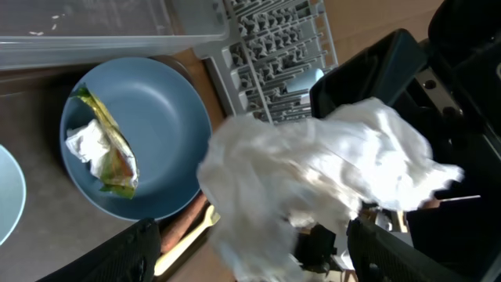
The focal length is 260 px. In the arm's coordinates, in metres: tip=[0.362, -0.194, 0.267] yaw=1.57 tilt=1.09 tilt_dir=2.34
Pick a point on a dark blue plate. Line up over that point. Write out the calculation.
Dark blue plate: at (152, 101)
Going straight down, the gripper lands at: (32, 205)
Error right in the picture ≈ 0.113 m
Error up in the picture ≈ 0.143 m
Picture right, in the arm's axes = (cos(yaw), sin(yaw)) = (cos(1.57), sin(1.57)) = (0.001, 1.000)
Picture up, in the arm's axes = (-sin(yaw), cos(yaw)) = (-1.000, 0.001)
Move = error right * picture right + error up * picture up = 0.113 * (0.001, 1.000) + 0.143 * (-1.000, 0.001) = (-0.143, 0.113) m
Goal = tip + move = (0.362, -0.194) + (-0.143, 0.113) = (0.219, -0.081) m
Distance to move = sqrt((-0.143)^2 + 0.113^2) = 0.182 m
Lined up already (within 0.02 m)? 0.182 >= 0.02, so no
